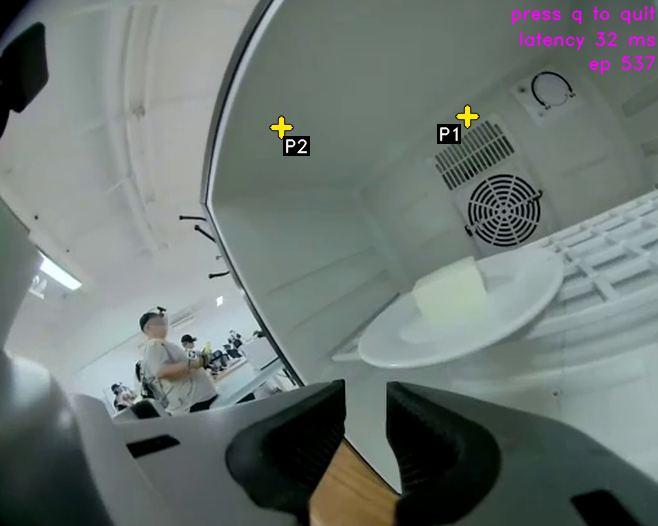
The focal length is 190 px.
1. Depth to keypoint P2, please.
Close to 16 centimetres.
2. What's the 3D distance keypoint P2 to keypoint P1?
Approximately 20 centimetres.
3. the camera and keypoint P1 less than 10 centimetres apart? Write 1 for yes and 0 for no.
0
